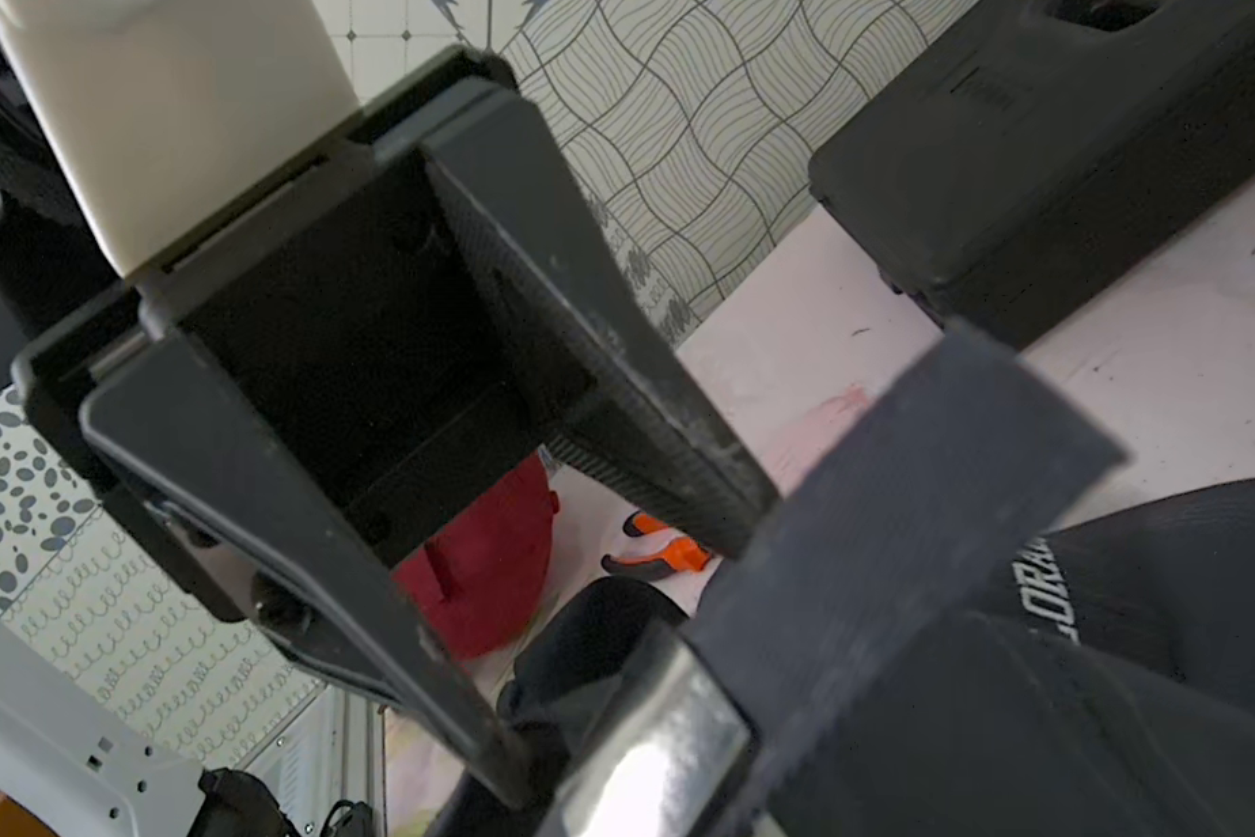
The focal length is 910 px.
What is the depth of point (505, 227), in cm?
14.0
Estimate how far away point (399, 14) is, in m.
0.672
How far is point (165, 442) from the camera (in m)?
0.132
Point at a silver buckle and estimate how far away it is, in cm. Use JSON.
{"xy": [655, 798], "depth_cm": 8.0}
